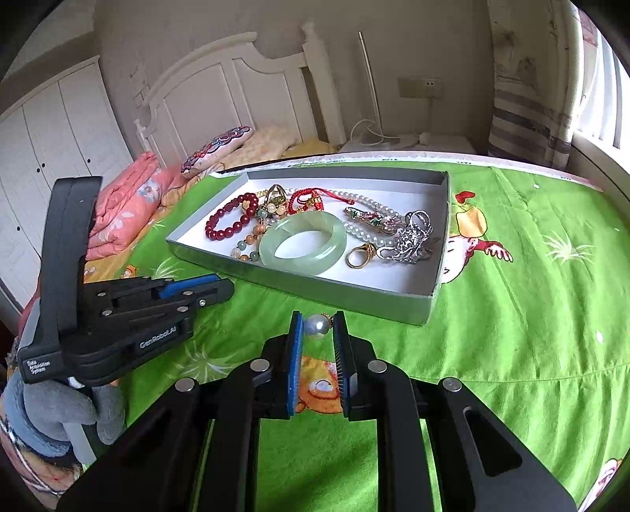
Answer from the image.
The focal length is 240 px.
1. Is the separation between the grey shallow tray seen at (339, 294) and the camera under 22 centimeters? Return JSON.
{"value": true}
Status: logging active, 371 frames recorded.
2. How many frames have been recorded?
371 frames
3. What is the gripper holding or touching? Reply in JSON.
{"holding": "a small round pearl-like bead"}
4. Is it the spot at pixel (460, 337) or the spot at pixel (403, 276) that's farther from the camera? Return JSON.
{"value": "spot at pixel (403, 276)"}
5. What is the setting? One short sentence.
It is a bedroom, with things laid out on a bed.
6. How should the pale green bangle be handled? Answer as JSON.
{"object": "pale green bangle", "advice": "Grip it gently by the rim and set it down softly, as it could crack or chip."}
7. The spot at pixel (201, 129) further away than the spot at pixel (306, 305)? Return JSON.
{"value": true}
